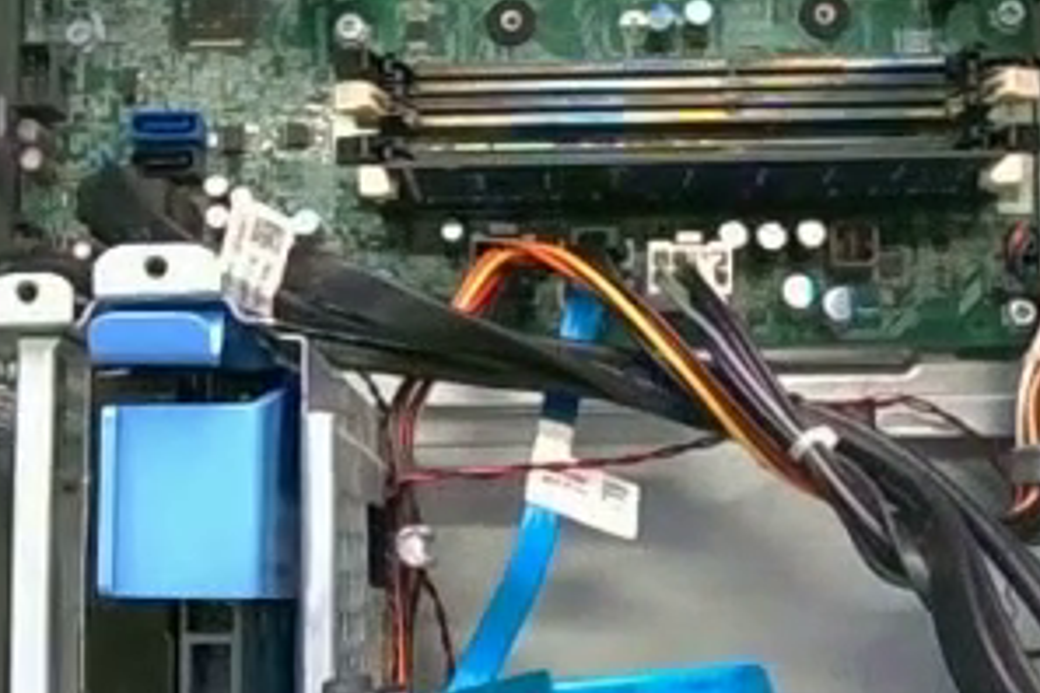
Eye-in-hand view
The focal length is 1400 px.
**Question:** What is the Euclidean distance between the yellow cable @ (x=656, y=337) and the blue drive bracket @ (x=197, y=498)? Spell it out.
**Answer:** Twelve centimetres.

